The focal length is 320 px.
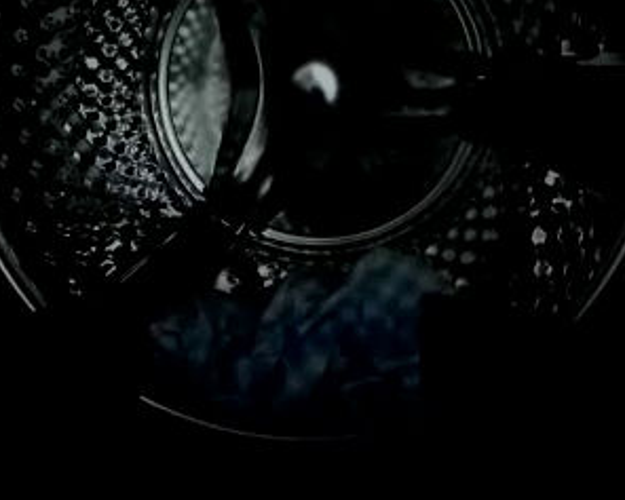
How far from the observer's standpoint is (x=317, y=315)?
0.255 metres

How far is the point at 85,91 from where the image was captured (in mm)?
307

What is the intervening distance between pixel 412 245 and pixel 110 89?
488mm

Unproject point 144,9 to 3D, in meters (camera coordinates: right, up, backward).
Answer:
(-0.246, 0.334, -0.331)

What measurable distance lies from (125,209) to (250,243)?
7.78 inches

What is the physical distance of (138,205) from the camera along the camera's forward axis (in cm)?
40.4

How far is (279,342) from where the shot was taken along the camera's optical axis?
24.7 centimetres

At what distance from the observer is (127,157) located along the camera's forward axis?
0.394 metres

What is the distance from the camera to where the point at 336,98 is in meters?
0.423

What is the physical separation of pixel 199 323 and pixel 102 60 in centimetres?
35.5

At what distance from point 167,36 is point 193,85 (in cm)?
9.2

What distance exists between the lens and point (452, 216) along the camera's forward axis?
1.432 feet

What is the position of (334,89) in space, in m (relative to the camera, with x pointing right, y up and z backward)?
(0.036, 0.227, -0.418)

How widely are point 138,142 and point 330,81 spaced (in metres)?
0.306

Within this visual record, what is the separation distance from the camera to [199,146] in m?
0.470

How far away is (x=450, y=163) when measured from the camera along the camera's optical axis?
1.478 ft

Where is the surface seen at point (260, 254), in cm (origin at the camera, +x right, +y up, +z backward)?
(-7.9, -0.8, -50.1)
